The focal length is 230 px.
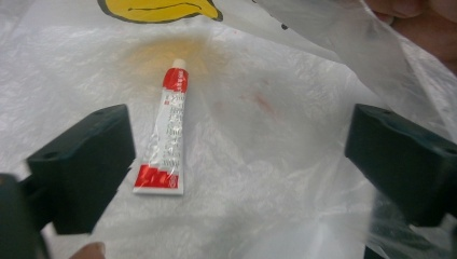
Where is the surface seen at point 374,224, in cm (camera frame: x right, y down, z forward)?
(10.5, 6.7, 16.5)

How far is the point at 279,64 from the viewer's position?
0.27 metres

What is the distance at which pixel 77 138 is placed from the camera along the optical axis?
65 mm

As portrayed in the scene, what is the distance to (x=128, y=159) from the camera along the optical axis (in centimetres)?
8.1

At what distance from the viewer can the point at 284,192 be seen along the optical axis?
0.570 ft

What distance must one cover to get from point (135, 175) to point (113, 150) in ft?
0.32

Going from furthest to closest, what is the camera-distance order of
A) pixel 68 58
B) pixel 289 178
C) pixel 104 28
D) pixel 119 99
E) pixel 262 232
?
pixel 104 28, pixel 68 58, pixel 119 99, pixel 289 178, pixel 262 232

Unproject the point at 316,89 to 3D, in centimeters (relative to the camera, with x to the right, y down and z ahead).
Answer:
(9.7, -4.4, 25.4)

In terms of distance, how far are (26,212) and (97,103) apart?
17.2cm

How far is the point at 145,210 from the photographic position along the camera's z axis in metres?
0.15

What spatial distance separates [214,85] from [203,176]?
99 mm

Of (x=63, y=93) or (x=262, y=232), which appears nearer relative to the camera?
(x=262, y=232)

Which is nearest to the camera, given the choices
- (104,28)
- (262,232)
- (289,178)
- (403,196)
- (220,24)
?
(403,196)

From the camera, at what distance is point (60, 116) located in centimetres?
18.6

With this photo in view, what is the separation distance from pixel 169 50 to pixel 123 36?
0.181ft

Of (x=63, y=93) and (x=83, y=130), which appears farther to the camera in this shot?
(x=63, y=93)

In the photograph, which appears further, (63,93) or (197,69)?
(197,69)

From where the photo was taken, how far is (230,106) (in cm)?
22.0

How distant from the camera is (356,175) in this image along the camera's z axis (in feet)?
0.61

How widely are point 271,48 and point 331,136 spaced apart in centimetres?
13.6

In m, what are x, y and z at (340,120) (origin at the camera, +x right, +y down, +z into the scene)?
(0.111, -0.009, 0.229)

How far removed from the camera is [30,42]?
0.23 meters

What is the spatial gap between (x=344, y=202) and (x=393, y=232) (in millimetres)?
35
